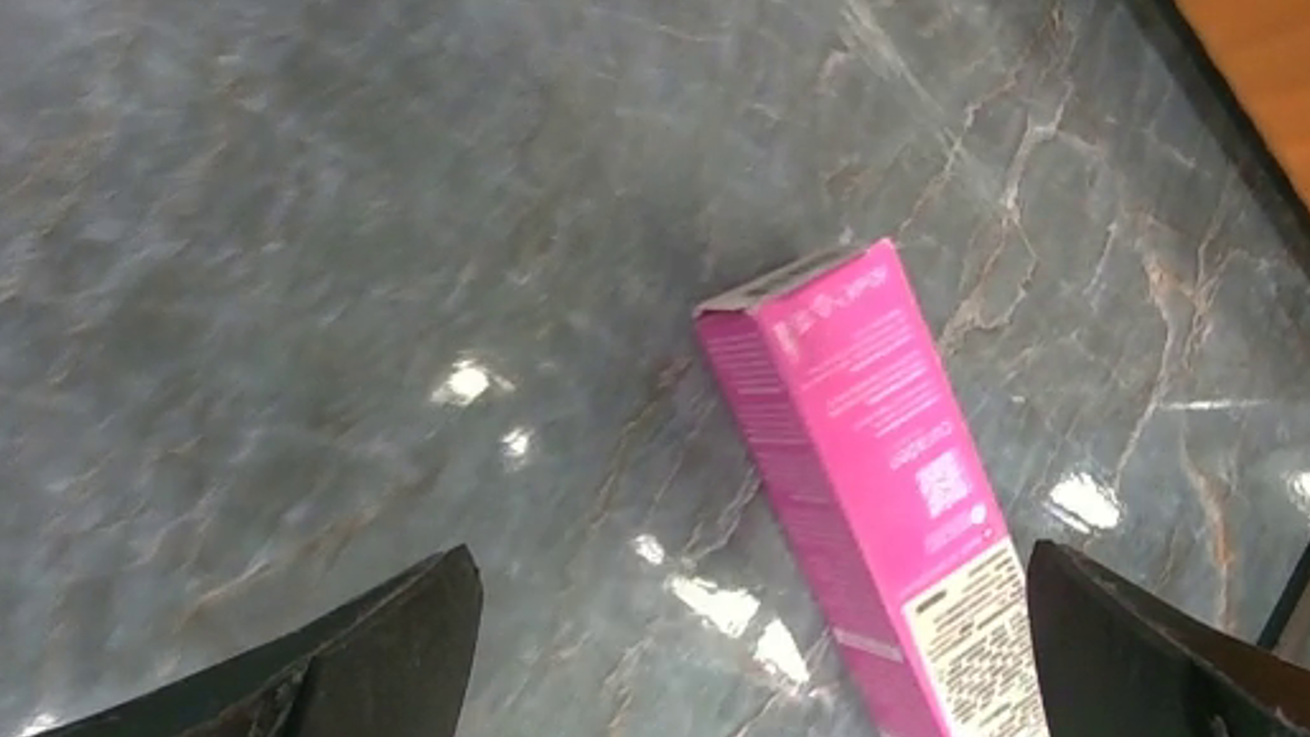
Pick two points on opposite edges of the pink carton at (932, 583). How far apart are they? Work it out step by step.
Physical size: about 4.7 cm
Edge pixels: (832, 628), (1013, 548)
Size in the image = sqrt((1013 - 832)^2 + (628 - 548)^2) = 198 px
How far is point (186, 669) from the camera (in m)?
0.186
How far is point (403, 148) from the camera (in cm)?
20.1
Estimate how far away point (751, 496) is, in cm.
23.8
